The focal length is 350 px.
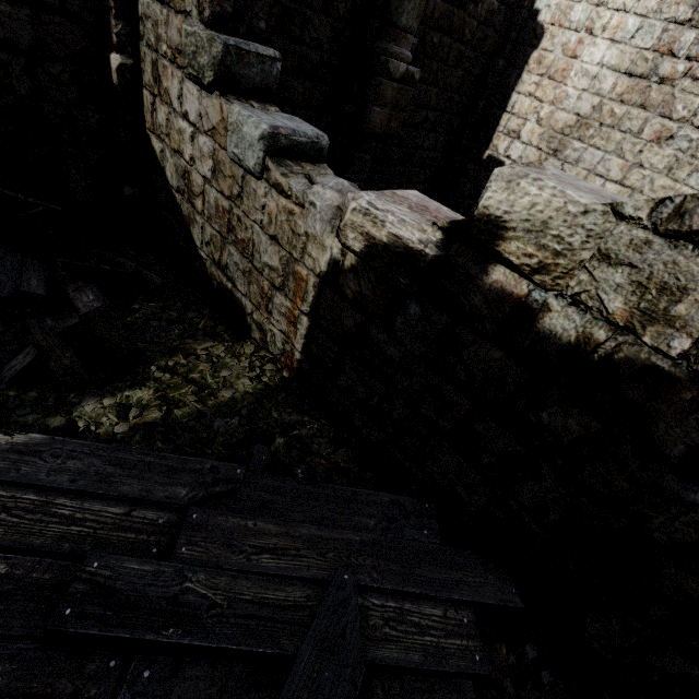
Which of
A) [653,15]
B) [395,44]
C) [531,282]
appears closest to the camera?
[531,282]

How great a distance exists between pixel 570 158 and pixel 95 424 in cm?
1150

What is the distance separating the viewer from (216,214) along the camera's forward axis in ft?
14.1

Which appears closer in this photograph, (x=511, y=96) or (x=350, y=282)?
(x=350, y=282)

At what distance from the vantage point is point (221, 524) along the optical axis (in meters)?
2.46

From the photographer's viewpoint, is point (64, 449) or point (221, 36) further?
point (221, 36)

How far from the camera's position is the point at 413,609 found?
238 cm

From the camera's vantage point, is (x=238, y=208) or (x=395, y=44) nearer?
(x=238, y=208)

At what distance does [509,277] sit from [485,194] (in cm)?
51

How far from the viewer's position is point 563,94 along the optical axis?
8875 mm

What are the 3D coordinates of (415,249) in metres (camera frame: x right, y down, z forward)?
(0.47, -0.70, 2.46)

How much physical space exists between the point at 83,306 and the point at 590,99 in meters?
11.4

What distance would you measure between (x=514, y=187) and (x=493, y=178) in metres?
0.15

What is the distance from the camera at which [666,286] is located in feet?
5.47

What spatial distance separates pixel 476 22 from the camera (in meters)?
8.36

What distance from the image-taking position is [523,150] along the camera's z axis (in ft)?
32.1

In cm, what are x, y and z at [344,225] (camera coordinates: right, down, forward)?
(-4, -101, 285)

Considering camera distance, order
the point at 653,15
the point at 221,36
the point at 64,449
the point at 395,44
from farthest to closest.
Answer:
the point at 653,15, the point at 395,44, the point at 221,36, the point at 64,449

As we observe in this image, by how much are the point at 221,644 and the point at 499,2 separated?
12.7m

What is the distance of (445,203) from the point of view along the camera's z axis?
11.8 metres

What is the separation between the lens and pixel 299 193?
324cm

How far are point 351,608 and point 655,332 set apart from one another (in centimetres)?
235

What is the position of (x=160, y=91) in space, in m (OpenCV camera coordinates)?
(-2.41, -3.29, 4.45)
